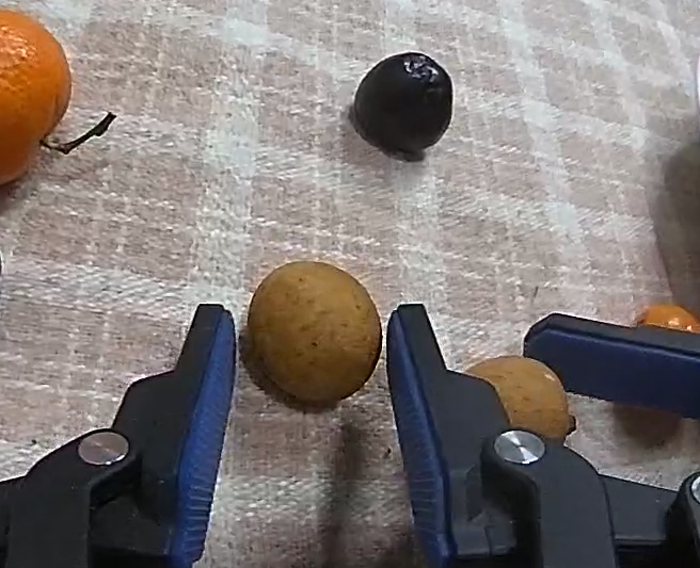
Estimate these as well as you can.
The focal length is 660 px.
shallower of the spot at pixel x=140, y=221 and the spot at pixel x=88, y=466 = The spot at pixel x=88, y=466.
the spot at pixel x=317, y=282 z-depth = 12 cm.
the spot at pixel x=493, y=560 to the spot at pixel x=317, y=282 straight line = 6 cm.
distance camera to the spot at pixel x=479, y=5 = 21 cm.
